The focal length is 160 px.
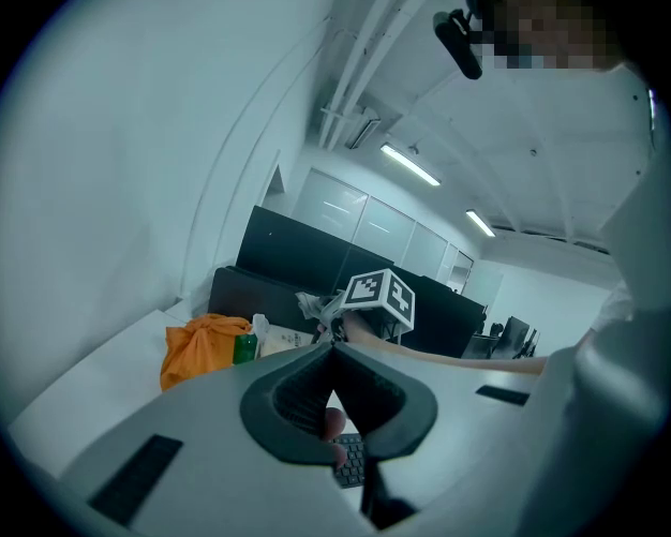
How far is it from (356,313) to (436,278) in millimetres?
4194

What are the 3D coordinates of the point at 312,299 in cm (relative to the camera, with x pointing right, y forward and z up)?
(-5.0, 34.5, -6.7)

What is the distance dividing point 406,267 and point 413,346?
127.42 inches

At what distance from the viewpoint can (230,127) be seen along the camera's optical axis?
1.614ft

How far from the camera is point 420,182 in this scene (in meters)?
3.06

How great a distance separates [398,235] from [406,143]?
185.2 centimetres

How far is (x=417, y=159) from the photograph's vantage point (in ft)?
9.12

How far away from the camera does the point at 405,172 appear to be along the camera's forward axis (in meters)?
2.93

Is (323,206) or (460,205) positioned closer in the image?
(323,206)

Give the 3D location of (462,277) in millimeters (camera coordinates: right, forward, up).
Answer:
(3549, 3903, -252)

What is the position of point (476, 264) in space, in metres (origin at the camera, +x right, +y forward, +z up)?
(4.099, 3.896, 0.107)

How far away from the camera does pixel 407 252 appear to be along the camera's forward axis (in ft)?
10.82

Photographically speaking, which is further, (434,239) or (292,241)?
(434,239)

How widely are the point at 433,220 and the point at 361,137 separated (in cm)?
234.1

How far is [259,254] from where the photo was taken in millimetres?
548

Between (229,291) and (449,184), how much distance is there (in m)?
4.54

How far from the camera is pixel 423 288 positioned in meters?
0.40

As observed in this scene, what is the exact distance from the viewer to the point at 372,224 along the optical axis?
299.9 cm

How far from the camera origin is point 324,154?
252.1 cm

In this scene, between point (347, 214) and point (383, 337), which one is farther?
point (347, 214)

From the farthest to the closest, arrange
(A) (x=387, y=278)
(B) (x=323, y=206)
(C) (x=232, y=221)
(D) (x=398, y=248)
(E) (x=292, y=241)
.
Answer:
(D) (x=398, y=248) → (B) (x=323, y=206) → (C) (x=232, y=221) → (E) (x=292, y=241) → (A) (x=387, y=278)

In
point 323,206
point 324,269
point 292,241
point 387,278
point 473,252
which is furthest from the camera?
point 473,252

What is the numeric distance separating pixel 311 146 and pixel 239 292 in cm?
298.7
